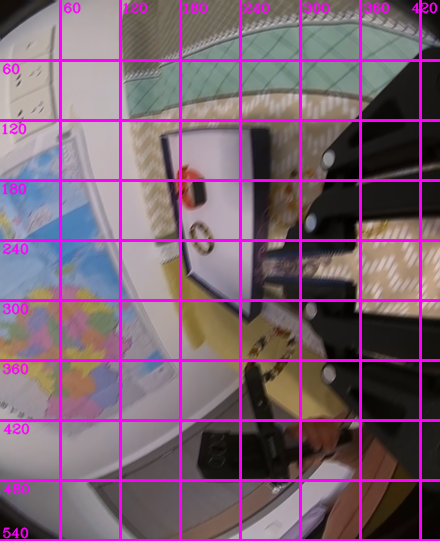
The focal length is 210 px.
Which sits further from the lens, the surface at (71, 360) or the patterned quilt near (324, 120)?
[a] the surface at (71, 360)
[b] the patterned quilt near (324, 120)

a

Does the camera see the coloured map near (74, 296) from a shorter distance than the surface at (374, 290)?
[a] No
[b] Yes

a

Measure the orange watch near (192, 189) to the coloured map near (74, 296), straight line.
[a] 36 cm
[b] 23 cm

a

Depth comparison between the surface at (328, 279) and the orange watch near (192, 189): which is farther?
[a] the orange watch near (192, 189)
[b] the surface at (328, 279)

a

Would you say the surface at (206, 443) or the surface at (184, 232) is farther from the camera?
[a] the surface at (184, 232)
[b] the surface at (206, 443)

a

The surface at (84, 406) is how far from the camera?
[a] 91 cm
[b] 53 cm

b

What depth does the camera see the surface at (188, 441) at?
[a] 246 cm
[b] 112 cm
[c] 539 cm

b

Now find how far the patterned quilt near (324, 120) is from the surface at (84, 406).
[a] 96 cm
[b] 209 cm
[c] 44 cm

a

